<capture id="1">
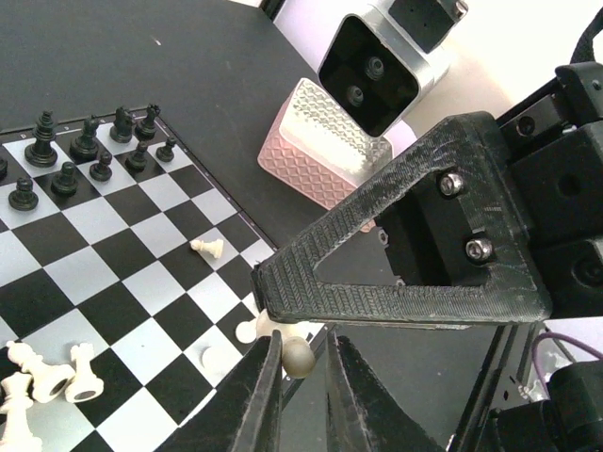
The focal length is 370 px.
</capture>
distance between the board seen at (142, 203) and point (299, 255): 229 mm.
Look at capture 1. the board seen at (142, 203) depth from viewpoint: 291 mm.
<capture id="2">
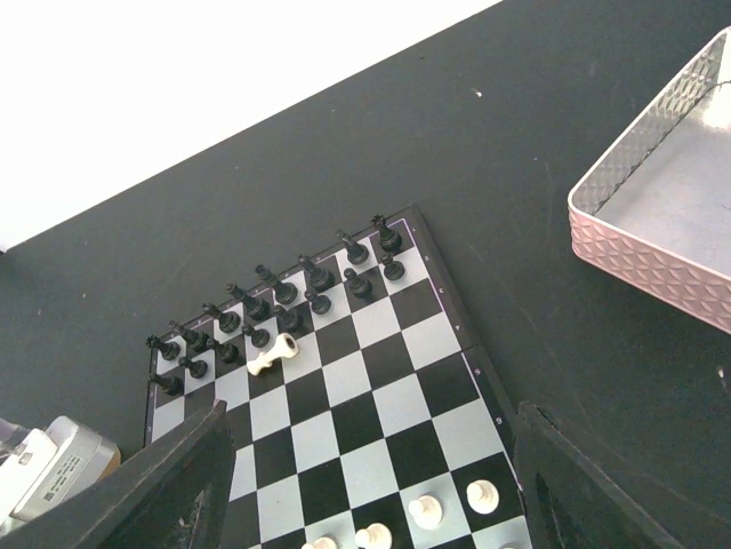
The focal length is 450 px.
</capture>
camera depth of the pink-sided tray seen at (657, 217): 286 mm.
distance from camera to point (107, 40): 534 mm.
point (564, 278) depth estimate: 293 mm.
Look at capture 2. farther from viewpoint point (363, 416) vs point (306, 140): Point (306, 140).
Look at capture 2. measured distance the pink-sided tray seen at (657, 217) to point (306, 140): 366 mm.
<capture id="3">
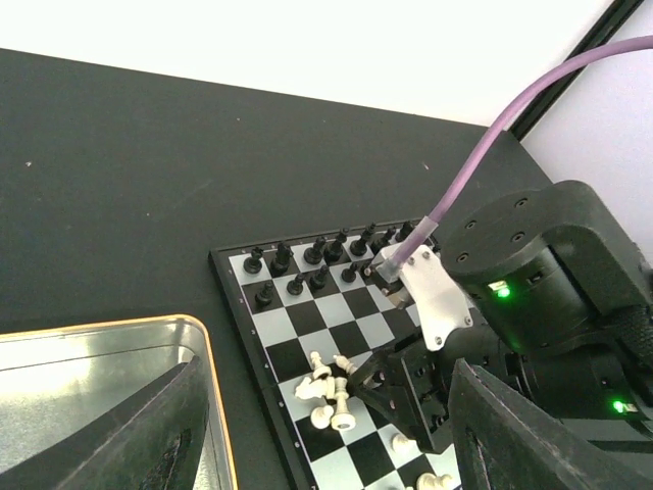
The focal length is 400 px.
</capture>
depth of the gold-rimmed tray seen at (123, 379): 297 mm.
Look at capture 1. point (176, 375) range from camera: 233 mm.
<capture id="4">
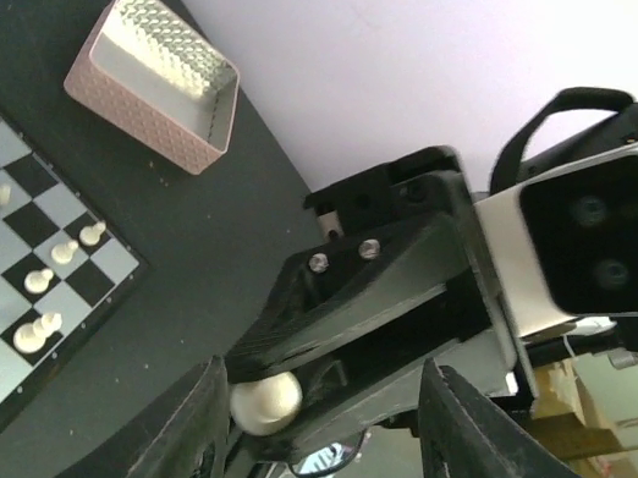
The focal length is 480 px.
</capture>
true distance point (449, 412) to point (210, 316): 446 mm.
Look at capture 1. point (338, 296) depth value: 100 mm.
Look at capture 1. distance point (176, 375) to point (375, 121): 194 mm.
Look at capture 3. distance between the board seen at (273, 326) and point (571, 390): 232 mm.
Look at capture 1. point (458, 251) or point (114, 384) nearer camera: Point (458, 251).
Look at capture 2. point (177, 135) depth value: 646 mm.
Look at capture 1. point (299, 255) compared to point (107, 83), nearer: Point (299, 255).
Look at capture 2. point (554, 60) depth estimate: 410 mm.
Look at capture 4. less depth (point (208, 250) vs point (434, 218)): Point (434, 218).
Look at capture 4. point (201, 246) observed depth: 526 mm.
